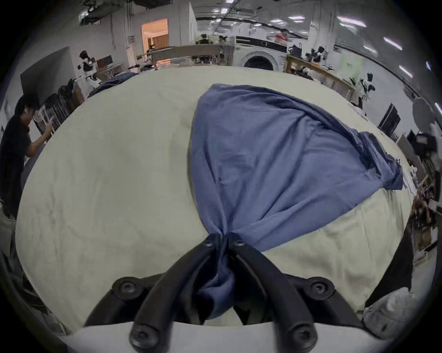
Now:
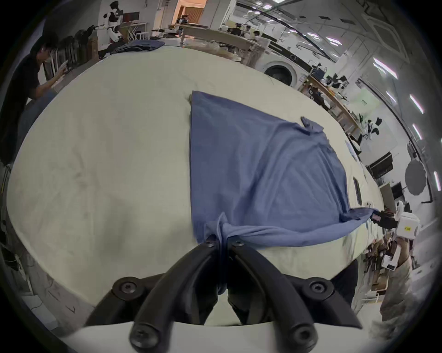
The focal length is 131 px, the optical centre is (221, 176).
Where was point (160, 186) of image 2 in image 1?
[113, 206]
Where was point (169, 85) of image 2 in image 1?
[133, 102]
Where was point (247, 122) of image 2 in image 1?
[222, 106]
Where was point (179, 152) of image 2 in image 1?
[135, 160]
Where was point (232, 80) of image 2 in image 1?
[203, 78]
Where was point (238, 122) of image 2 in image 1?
[211, 108]
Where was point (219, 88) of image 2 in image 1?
[187, 87]
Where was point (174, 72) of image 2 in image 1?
[140, 91]
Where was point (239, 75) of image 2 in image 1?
[211, 73]
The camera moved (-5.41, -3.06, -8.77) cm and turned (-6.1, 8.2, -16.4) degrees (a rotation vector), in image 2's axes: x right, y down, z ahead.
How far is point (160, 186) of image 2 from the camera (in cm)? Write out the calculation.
In image 1: (113, 206)
Lens distortion: too large to triangulate
Depth: about 18.9 cm
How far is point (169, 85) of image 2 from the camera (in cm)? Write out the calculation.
In image 1: (133, 102)
Lens distortion: too large to triangulate
Depth: about 29.9 cm
